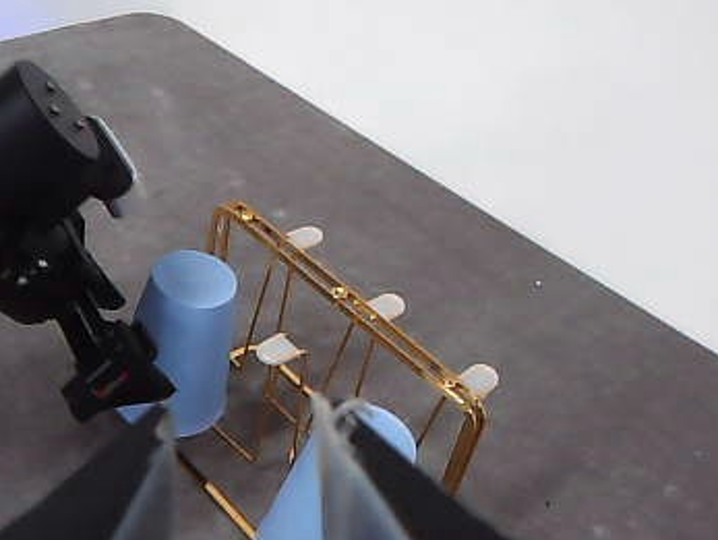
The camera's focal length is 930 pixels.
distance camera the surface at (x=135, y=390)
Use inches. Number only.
20
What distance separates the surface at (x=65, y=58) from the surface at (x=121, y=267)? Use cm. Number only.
37
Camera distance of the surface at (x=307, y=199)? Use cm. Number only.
94
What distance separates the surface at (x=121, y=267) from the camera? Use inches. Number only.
31
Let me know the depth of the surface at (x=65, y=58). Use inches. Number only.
41
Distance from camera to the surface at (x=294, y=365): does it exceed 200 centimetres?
nope
